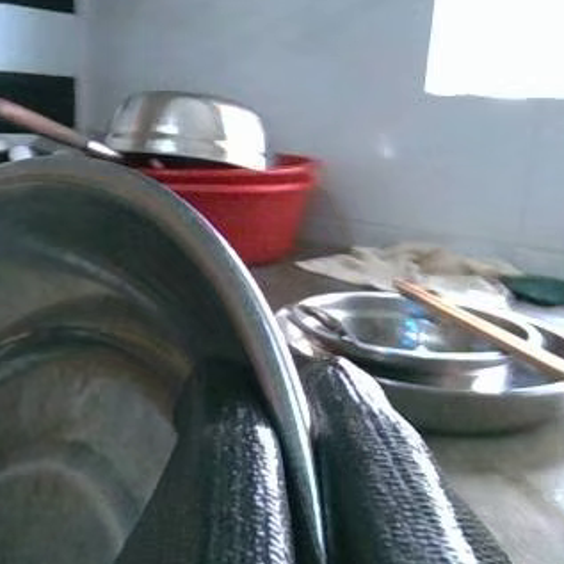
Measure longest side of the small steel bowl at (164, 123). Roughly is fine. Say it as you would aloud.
Seventeen centimetres.
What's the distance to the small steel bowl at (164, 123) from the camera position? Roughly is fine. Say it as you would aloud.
Seventy-nine centimetres.
